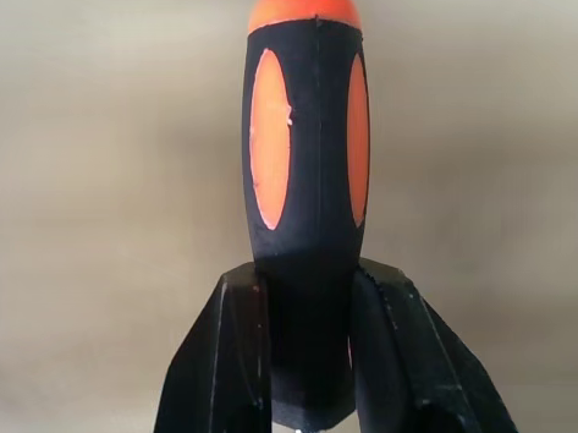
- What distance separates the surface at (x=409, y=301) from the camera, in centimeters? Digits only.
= 7.6
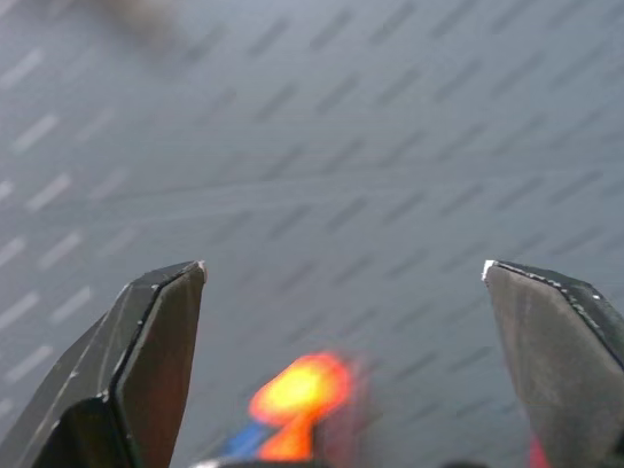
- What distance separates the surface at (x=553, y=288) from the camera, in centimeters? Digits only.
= 8.2
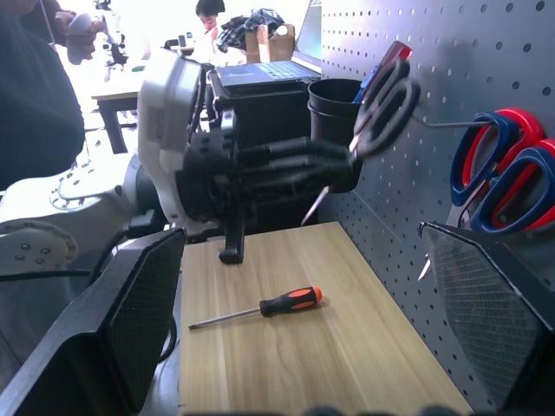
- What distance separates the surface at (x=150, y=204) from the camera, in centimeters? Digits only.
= 24.5
